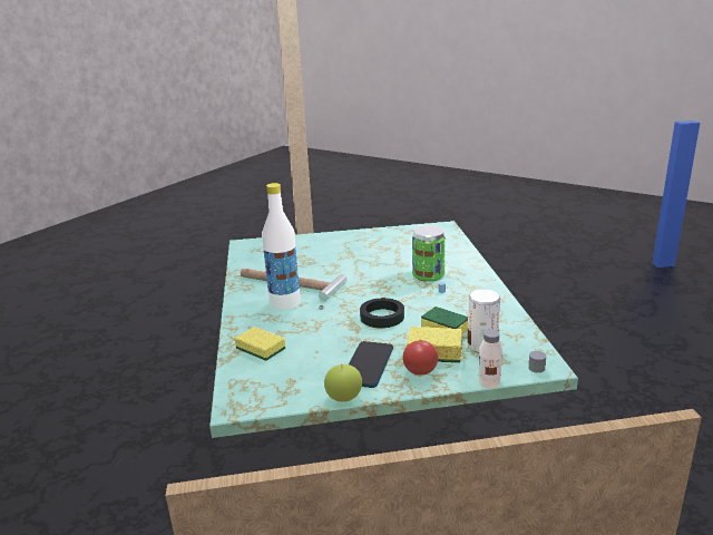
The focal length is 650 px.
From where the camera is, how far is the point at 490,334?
121.6 cm

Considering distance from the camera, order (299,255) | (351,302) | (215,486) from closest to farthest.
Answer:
1. (215,486)
2. (351,302)
3. (299,255)

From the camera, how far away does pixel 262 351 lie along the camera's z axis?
54.04 inches

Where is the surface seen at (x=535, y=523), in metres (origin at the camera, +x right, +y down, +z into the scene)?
(0.260, 0.372, 0.932)

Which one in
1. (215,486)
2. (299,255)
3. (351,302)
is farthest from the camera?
(299,255)

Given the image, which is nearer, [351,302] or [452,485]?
[452,485]

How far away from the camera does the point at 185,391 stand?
7.868ft

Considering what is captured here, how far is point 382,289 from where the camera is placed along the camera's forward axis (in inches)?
65.38

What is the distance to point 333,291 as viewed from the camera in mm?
1628

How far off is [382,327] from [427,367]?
232 millimetres

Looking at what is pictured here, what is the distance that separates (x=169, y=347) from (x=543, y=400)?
1486 millimetres

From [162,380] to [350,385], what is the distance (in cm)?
147.2

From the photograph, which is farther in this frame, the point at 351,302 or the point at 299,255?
the point at 299,255

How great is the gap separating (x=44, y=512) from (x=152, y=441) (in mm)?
361

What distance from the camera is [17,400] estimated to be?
2.403 m

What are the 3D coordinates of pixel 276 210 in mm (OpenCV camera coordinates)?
(-181, -131, 1502)

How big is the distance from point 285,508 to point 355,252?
1096 millimetres

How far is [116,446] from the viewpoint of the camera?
7.021 feet

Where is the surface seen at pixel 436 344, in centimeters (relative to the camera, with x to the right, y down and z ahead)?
(16.4, 15.9, 132.7)

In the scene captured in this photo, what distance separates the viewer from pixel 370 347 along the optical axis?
4.568 ft

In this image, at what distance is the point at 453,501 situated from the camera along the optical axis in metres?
0.891

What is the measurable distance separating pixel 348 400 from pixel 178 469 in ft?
3.381

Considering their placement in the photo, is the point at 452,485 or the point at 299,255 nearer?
the point at 452,485
